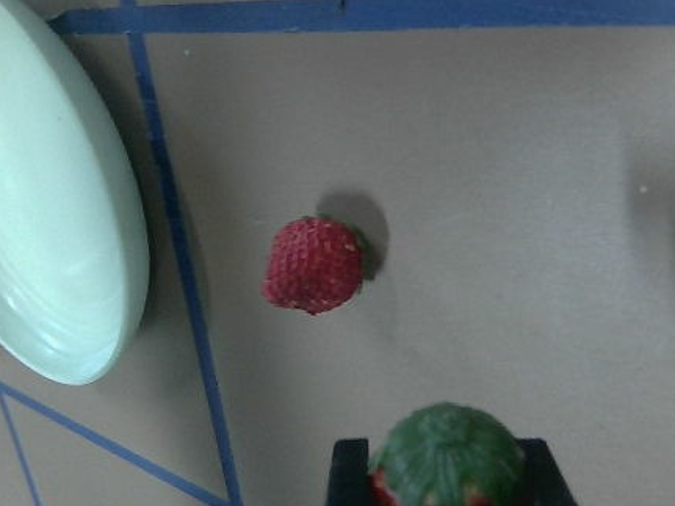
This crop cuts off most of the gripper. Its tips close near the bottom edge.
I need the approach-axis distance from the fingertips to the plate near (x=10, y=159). 196 mm
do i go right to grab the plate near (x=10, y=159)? No
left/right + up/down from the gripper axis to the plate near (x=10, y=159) 196 mm left / 69 mm up
